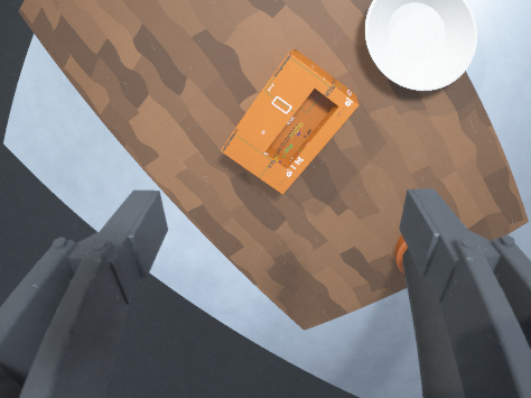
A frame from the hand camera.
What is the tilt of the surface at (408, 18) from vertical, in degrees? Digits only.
90

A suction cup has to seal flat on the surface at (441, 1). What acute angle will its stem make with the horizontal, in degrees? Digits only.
43

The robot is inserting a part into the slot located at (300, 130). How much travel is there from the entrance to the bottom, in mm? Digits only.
26

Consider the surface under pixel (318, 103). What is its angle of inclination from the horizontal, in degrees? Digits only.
0

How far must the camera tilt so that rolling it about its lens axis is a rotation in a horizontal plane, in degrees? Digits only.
32

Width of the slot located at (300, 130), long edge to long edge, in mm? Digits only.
30

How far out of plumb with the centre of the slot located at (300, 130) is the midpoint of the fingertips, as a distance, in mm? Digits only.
44

